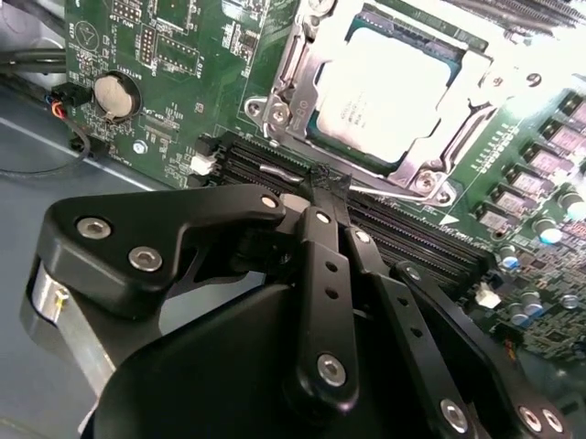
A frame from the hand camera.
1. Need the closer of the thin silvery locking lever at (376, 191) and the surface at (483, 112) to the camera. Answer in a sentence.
Pretty sure it's the surface at (483, 112).
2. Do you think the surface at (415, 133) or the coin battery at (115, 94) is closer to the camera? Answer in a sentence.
It looks like the surface at (415, 133) is nearer.
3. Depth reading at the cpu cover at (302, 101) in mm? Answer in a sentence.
It's roughly 149 millimetres from the lens.
